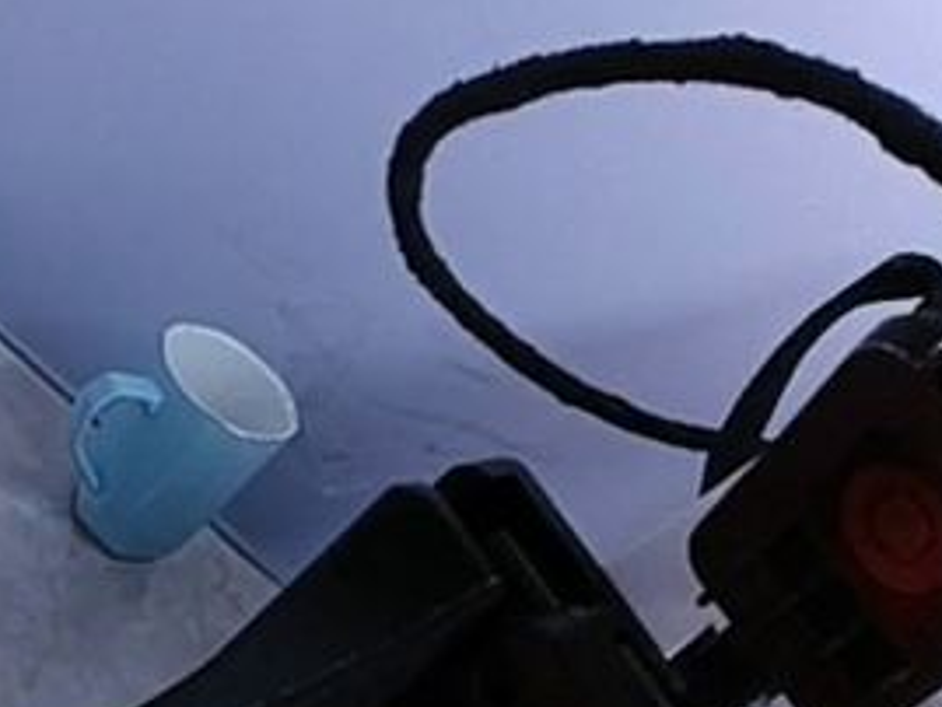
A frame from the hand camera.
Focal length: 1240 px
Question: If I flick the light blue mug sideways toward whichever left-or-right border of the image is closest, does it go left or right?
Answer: left

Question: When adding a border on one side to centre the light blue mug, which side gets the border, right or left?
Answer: left

